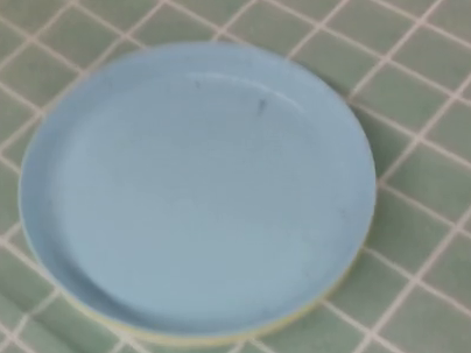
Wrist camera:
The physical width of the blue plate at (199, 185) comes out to 19 cm.
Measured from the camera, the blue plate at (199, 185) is 40 cm away.
